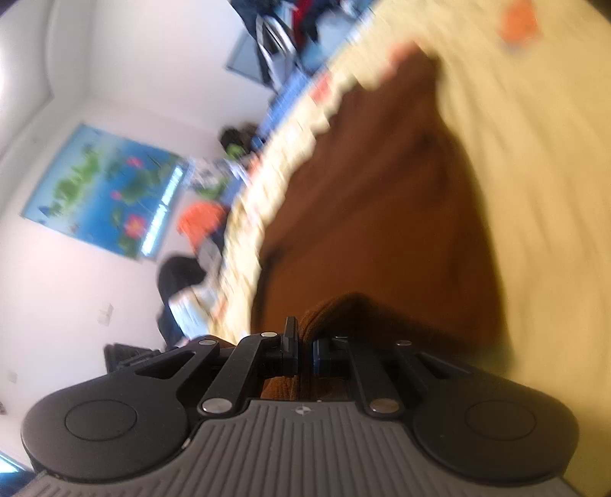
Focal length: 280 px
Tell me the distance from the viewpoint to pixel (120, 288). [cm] 201.0 centimetres
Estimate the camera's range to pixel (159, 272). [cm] 113.8 centimetres
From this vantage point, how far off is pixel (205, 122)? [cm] 288.3 centimetres
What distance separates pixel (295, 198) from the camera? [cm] 46.8 centimetres
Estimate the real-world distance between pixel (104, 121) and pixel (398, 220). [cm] 345.0 centimetres
